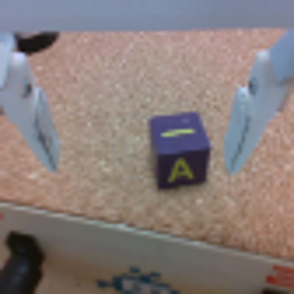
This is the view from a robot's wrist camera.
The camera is 205 mm above the table.
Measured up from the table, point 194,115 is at 37 mm.
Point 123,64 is 0 mm above the table.
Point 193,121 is 37 mm above the table.
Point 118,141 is 0 mm above the table.
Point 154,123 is 37 mm above the table.
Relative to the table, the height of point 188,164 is 23 mm.
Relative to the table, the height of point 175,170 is 19 mm.
